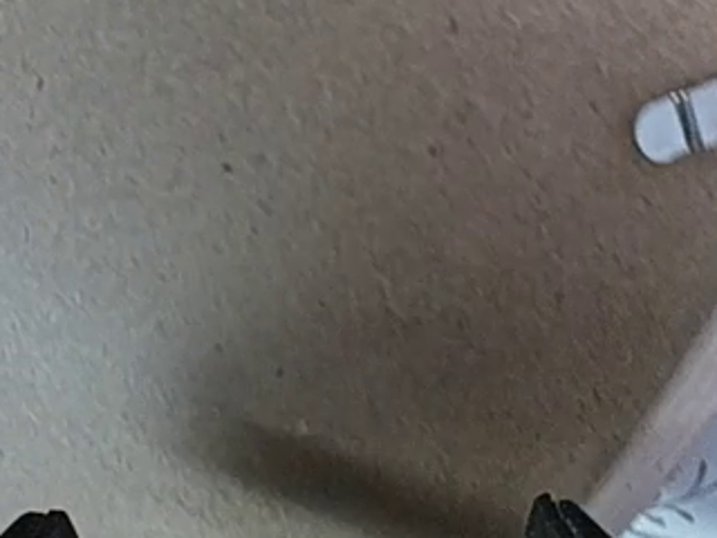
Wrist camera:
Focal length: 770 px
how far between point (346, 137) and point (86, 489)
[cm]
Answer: 7.5
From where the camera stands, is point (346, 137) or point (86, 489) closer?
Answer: point (346, 137)
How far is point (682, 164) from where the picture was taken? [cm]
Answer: 9.7
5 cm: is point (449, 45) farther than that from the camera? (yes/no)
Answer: yes
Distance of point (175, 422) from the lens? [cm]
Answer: 11.6
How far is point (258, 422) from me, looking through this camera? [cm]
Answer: 11.4
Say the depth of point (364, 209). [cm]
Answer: 10.4
